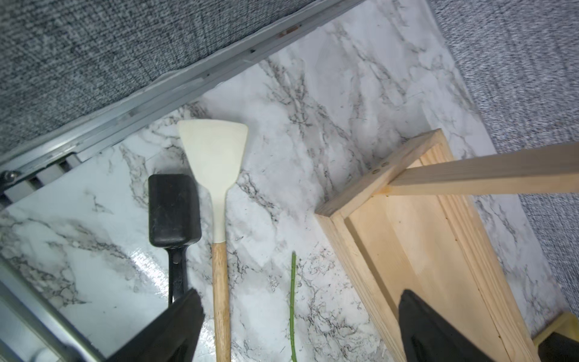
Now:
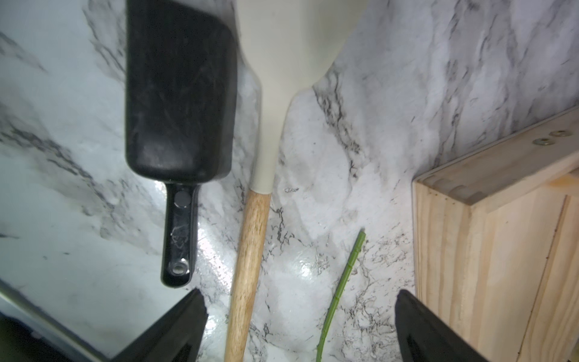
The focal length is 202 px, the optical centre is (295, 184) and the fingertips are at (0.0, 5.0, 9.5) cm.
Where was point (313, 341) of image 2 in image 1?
[286, 352]
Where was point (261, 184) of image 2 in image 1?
[217, 237]
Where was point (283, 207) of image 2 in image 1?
[236, 250]
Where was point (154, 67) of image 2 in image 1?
[160, 199]
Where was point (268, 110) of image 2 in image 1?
[214, 200]
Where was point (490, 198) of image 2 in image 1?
[340, 210]
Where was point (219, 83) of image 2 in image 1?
[187, 197]
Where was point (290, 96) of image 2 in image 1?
[224, 191]
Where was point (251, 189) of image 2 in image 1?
[213, 242]
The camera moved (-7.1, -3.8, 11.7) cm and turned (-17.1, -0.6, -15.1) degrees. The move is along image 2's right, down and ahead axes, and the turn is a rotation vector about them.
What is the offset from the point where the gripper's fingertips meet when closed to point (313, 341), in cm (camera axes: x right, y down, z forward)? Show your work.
Same point in image 1: (286, 352)
Lens distortion: small
Corrected for the turn = (286, 352) rotated by (17.1, 0.6, 15.1) degrees = (260, 263)
Disparity in y = 263 − 341 = -78 px
Pixels from centre = 263 − 184 = 79 px
Depth = (focal length × move down − pixels from centre × move ahead) ÷ disparity = (202 × (-3.8) − 79 × 11.7) ÷ (-78) = (-767.6 − 924.3) ÷ (-78) = -1691.9 ÷ (-78) = 21.7 cm
Right of the camera ≈ 1.9 cm
Down from the camera ≈ 15.8 cm
From the fingertips = (right, down, depth) − fingertips = (1.9, 15.8, 21.7) − (0.0, 5.0, 9.5) = (1.9, 10.8, 12.2) cm
Between the fingers? no
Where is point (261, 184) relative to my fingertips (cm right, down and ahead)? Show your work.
Same point in image 1: (217, 237)
Lens distortion: small
Corrected for the turn = (217, 237) rotated by (17.1, 0.6, 15.1) degrees = (218, 155)
Disparity in x = 218 − 261 = -43 px
Pixels from centre = 218 − 295 = -77 px
Depth = (focal length × move right − pixels from centre × move ahead) ÷ disparity = (202 × (-7.1) − (-77) × 11.7) ÷ (-43) = (-1434.2 − (-900.9)) ÷ (-43) = -533.3 ÷ (-43) = 12.4 cm
Right of the camera = (x − centre x) × depth ÷ focal length = (261 − 295) × 12.4 ÷ 202 = -2.1 cm
Down from the camera = (y − centre y) × depth ÷ focal length = (184 − 184) × 12.4 ÷ 202 = 0.0 cm
From the fingertips = (right, down, depth) − fingertips = (-2.1, 0.0, 12.4) − (0.0, 5.0, 9.5) = (-2.1, -5.0, 2.9) cm
Between the fingers? no
